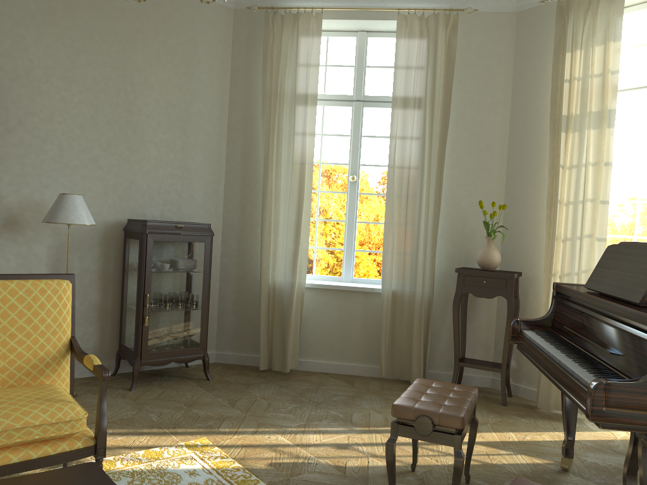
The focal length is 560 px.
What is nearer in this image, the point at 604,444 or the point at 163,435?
the point at 163,435

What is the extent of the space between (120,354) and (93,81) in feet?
7.68

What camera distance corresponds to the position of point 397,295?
526 cm

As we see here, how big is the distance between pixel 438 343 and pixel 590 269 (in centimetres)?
153

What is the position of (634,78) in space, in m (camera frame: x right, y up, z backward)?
(2.57, 1.35, -4.63)

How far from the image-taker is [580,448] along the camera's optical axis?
3.85 metres

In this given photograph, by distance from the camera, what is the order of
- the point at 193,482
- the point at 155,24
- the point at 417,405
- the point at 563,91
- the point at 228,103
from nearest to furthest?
the point at 417,405 < the point at 193,482 < the point at 563,91 < the point at 155,24 < the point at 228,103

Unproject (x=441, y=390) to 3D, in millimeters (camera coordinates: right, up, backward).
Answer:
(649, -812, -3069)

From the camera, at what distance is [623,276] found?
273cm

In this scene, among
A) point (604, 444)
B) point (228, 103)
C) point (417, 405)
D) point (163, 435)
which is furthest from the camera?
point (228, 103)

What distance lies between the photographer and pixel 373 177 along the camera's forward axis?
5.67 m

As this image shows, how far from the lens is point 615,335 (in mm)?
2557

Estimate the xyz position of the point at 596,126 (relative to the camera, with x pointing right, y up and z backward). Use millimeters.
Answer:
(2129, 903, -4366)

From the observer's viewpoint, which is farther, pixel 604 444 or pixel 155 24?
pixel 155 24

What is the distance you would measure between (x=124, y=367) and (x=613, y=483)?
12.8 feet

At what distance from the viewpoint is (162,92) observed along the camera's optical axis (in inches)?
201

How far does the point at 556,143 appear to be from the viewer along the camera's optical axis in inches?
184

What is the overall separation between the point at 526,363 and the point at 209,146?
356cm

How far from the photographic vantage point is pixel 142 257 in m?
4.54

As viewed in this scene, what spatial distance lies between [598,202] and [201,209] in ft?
11.4

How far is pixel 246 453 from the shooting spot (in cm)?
345

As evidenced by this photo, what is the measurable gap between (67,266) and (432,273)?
3105mm
